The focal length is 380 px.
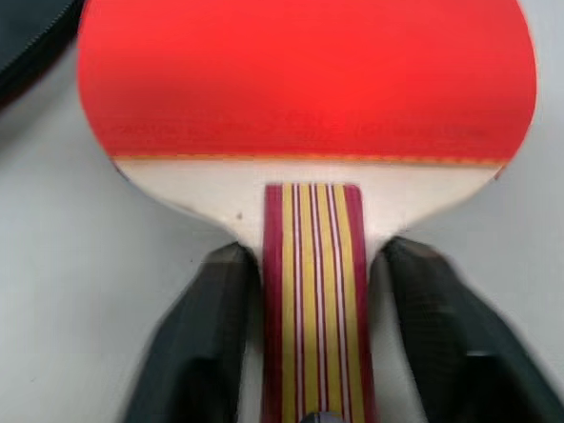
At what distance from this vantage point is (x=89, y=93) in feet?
0.306

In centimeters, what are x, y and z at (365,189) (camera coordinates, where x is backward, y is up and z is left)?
(-9.2, 0.5, -2.0)

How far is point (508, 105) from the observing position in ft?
0.326

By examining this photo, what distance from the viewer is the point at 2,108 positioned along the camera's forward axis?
121mm

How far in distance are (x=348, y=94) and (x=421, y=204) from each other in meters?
0.034

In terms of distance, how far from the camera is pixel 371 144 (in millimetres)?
96

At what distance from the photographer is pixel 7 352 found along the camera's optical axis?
0.094 m

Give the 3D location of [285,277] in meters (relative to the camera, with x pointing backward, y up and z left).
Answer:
(-0.080, -0.014, -0.001)

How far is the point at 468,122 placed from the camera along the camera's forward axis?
0.097m

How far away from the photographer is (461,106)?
9.8 centimetres

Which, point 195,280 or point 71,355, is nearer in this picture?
point 195,280

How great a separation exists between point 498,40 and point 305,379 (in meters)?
0.100

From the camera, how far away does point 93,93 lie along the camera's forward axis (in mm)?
93

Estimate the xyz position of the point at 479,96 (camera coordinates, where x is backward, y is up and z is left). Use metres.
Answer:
(-0.099, 0.030, -0.052)

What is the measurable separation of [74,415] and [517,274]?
0.126 meters

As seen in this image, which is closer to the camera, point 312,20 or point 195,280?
point 195,280

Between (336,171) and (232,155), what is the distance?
0.026m

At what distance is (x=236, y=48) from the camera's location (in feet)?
0.322

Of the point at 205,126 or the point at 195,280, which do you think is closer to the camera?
the point at 195,280

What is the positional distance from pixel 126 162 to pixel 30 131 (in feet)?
0.169
